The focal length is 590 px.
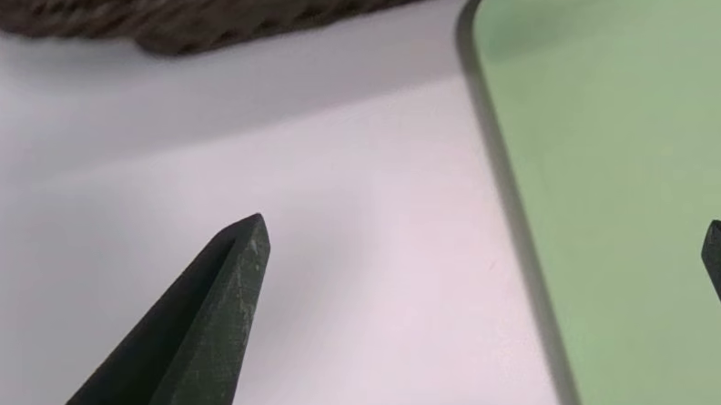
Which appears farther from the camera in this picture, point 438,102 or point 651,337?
point 438,102

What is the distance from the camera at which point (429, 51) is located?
0.329m

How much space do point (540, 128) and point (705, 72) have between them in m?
0.100

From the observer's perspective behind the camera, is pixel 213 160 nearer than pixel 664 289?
No

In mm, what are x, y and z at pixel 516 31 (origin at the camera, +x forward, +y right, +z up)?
(326, 87, 95)

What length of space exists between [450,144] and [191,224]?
0.141 metres

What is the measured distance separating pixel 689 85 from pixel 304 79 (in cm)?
21.2

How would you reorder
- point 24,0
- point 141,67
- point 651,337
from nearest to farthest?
point 24,0
point 651,337
point 141,67

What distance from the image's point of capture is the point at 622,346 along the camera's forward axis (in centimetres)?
27.9

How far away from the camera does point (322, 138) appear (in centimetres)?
32.2

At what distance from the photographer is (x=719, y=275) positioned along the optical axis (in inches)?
4.17

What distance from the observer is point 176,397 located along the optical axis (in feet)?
0.264

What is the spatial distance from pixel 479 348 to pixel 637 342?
0.081 meters

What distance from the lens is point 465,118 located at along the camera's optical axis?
318 mm

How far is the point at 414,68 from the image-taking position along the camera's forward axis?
328 millimetres

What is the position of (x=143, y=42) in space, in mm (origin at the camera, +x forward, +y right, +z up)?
(315, -106, 78)

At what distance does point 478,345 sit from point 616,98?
0.506 feet

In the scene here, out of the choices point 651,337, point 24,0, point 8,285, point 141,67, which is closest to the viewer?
point 24,0

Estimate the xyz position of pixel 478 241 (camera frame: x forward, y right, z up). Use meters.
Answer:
(0.301, 0.062, -0.020)

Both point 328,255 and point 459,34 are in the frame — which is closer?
point 328,255

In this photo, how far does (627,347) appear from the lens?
27.8cm

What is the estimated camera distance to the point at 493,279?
0.295 meters

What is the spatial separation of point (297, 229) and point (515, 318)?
12.2 centimetres
